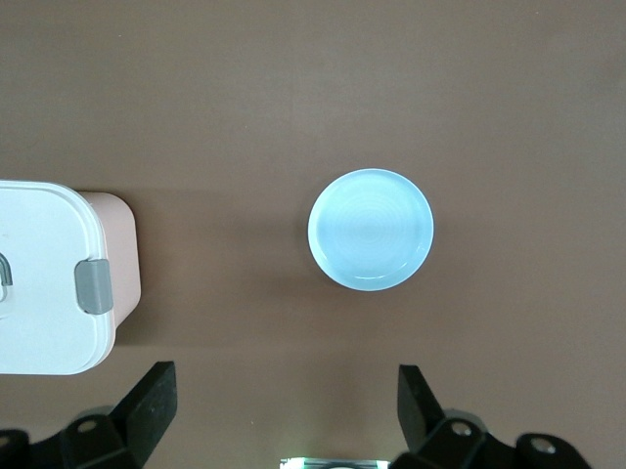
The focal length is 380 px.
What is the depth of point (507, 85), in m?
0.528
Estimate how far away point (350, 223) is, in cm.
57.3
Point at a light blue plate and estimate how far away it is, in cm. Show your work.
Location: (370, 220)
Endpoints: (308, 230), (432, 230)
Apparent size = 432 - 308 = 124 px
Physical size ~ 18.5 cm
Distance = focal length * physical size / apparent size = 380 * 18.5 / 124 = 56.7 cm
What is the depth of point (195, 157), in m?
0.557
